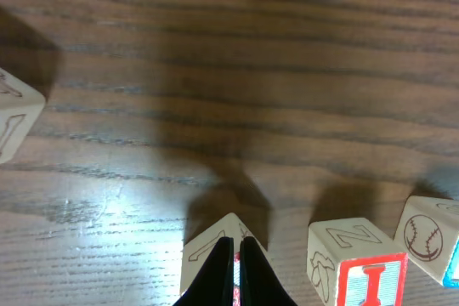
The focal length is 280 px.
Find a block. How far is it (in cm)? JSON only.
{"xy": [356, 260], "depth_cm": 10.5}
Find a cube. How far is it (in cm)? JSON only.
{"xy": [1, 103], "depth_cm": 8.0}
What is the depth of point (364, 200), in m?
0.14
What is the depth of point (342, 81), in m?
0.12
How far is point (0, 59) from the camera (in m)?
0.10
